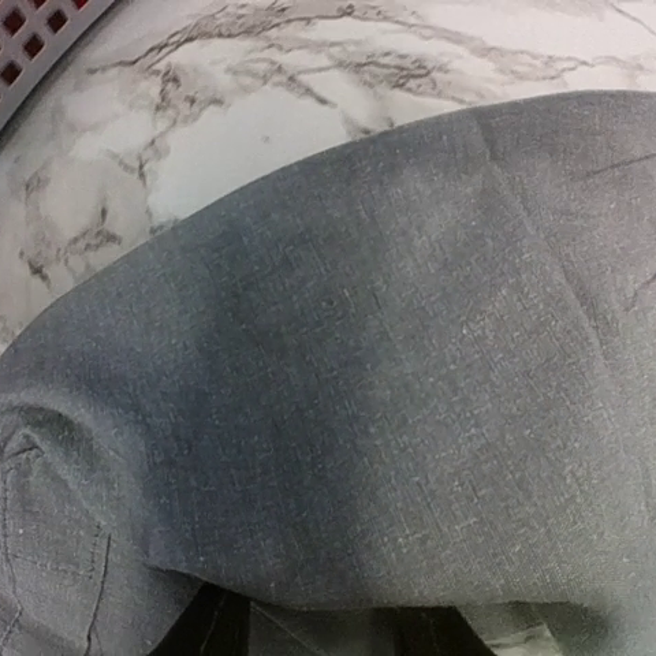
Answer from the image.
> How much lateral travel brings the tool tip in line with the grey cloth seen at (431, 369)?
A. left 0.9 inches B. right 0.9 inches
B
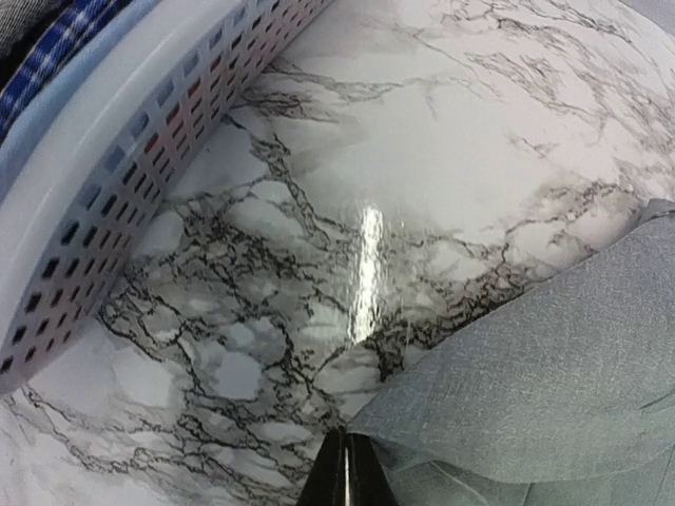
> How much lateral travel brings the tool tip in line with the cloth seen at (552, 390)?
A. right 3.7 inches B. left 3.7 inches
A
